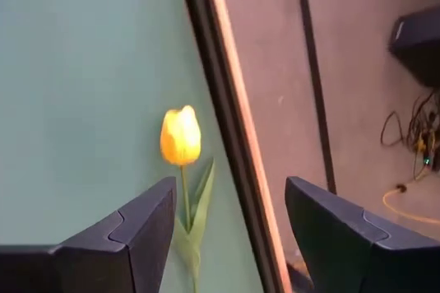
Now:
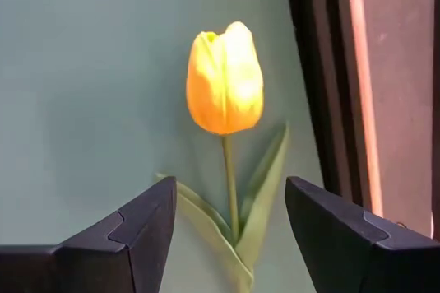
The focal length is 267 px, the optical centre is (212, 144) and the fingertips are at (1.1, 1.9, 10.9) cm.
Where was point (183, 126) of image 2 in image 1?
[157, 160]
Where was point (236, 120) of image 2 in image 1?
[187, 157]
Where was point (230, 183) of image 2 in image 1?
[185, 192]
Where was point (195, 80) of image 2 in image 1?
[165, 134]
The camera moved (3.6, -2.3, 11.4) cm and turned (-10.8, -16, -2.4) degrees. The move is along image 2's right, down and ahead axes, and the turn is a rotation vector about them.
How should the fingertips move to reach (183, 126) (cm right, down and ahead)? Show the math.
Match in image 1: (157, 160)
Lens distortion: small
Without the rotation = (157, 160) rotated by (10.8, 16, 2.4) degrees = (233, 109)
Parallax in x = 233 - 183 = 50 px
Pixels from centre = 233 - 212 = 21 px
Depth = (focal length * move right - pixels from centre * move ahead) / parallax = (267 * 3.6 - 21 * 11.4) / 50 = (961.2 - 239.4) / 50 = 721.8 / 50 = 14.4 cm
Right of the camera = (x - centre x) * depth / focal length = (183 - 212) * 14.4 / 267 = -1.6 cm
Down from the camera = (y - centre y) * depth / focal length = (126 - 144) * 14.4 / 267 = -1.0 cm
From the fingertips = (right, down, depth) - fingertips = (-1.6, -1.0, 14.4) - (1.1, 1.9, 10.9) = (-2.7, -2.9, 3.5) cm
Is that point where the fingertips would close? no
